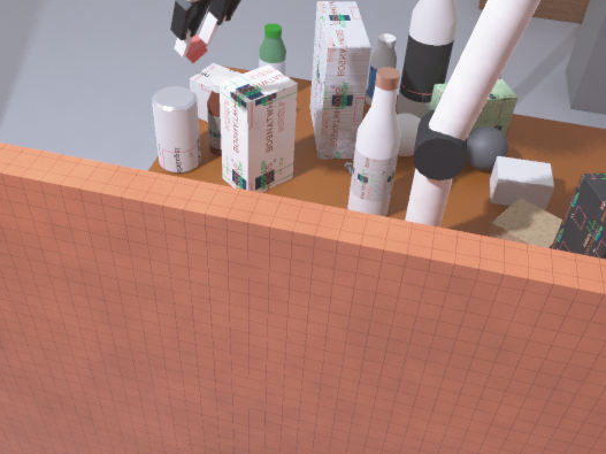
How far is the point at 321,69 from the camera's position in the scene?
3.349 feet

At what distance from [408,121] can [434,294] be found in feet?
2.65

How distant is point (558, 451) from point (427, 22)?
33.49 inches

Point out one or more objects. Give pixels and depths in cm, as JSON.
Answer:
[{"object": "can", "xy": [177, 129], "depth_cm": 97.6}, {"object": "bottle", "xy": [430, 37], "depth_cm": 106.7}, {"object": "box", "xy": [338, 77], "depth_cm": 97.9}]

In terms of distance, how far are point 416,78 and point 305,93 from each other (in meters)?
0.22

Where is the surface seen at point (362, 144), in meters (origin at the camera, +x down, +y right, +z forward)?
(-0.112, 0.081, 0.893)

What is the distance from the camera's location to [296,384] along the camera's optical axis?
1.128 ft

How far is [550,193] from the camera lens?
3.244 feet

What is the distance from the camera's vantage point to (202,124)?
1137mm

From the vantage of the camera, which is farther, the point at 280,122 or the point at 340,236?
the point at 280,122

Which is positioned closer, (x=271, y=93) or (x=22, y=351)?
(x=22, y=351)

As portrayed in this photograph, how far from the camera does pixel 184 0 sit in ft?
2.26

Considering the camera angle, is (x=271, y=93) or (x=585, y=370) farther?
(x=271, y=93)

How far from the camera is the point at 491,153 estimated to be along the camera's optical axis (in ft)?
3.39

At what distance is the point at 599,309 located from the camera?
0.26 metres

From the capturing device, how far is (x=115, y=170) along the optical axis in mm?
295

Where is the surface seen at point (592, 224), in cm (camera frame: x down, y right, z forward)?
(-0.3, 33.6, 77.2)

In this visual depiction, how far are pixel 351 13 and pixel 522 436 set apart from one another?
82.8 centimetres
